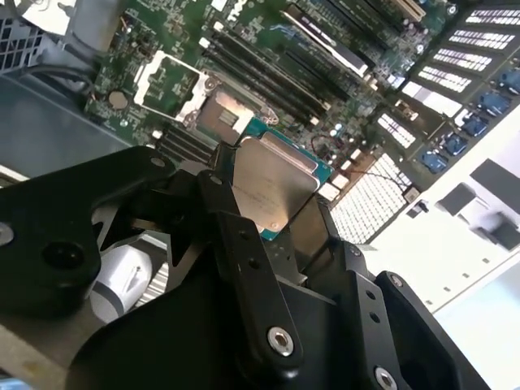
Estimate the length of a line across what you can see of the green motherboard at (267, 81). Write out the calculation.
True size ≈ 34.1 cm
Opposite edges: (96, 81), (401, 81)
Size in pixels = 401 − 96 = 305 px
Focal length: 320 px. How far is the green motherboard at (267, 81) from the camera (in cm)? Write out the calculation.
Distance from the camera = focal length × true size ÷ size in pixels = 320 × 34.1 ÷ 305 = 35.8 cm
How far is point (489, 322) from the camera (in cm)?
186.1
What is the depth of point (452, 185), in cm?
25.5
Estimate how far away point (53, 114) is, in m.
0.37
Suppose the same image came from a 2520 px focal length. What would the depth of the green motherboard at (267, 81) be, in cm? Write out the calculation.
Distance from the camera = focal length × true size ÷ size in pixels = 2520 × 34.1 ÷ 305 = 281.7 cm
